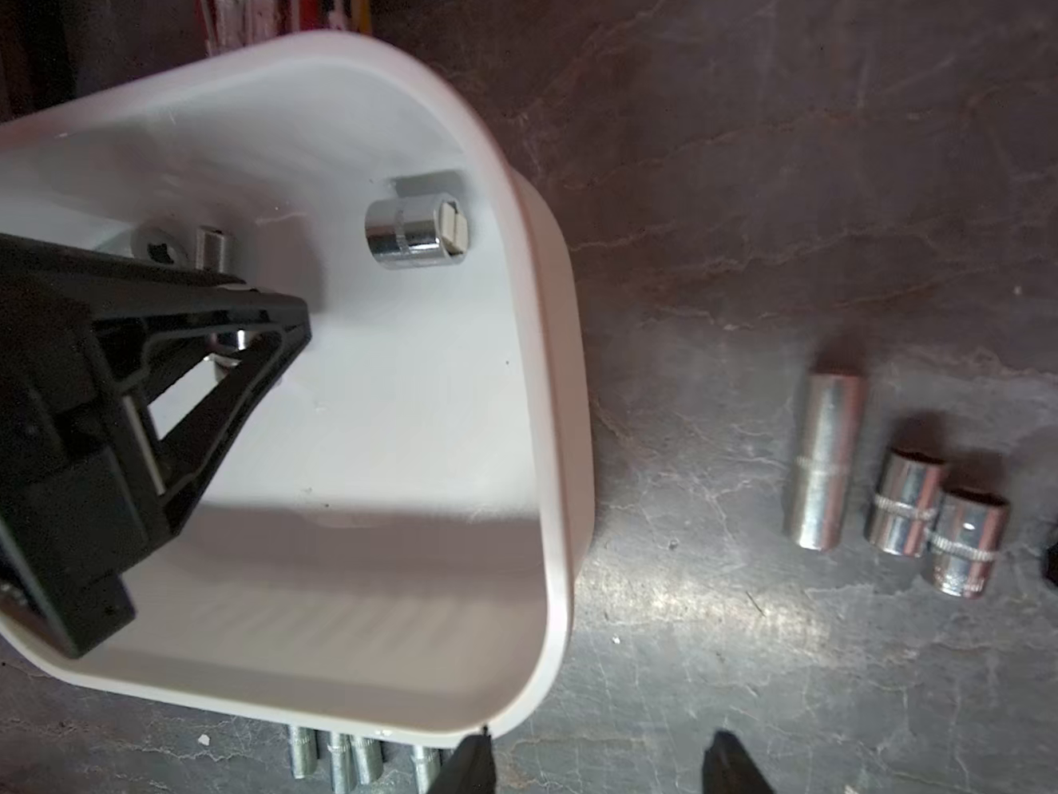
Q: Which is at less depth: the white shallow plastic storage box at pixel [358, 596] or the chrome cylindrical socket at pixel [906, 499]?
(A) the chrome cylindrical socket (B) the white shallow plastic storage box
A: A
